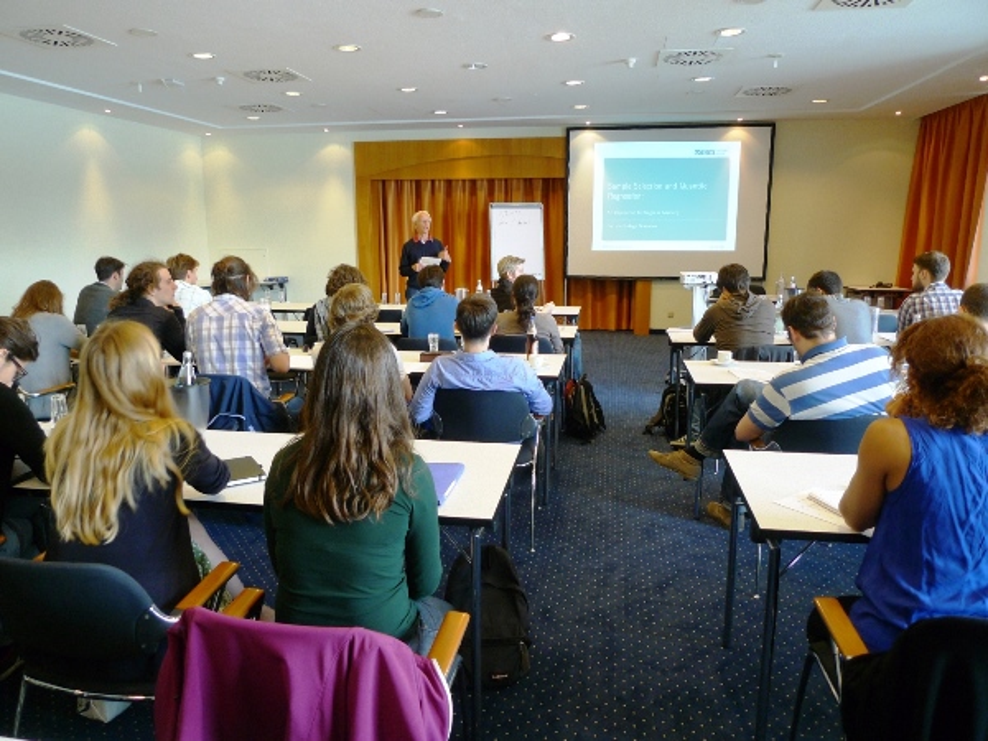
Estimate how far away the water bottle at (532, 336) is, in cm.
409.6
